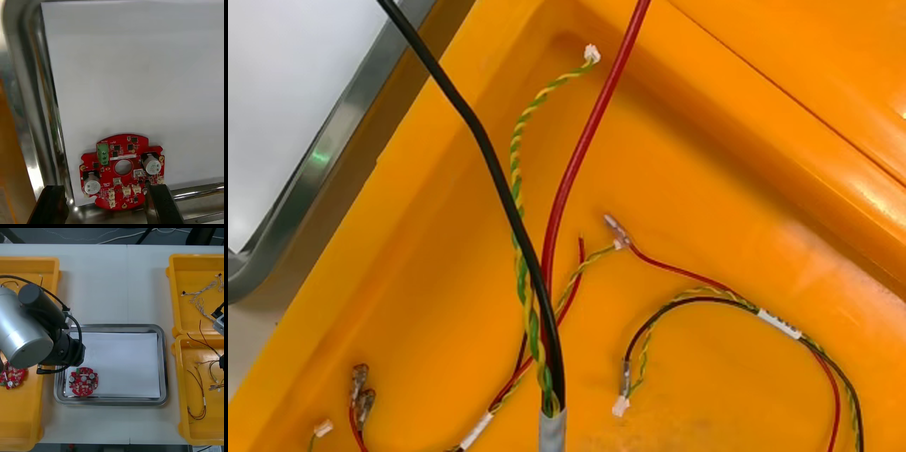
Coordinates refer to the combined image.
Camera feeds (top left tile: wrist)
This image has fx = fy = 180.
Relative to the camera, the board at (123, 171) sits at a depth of 20 cm.
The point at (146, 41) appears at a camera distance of 16 cm.
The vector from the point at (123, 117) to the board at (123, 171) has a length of 6 cm.
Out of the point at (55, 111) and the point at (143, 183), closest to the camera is the point at (55, 111).
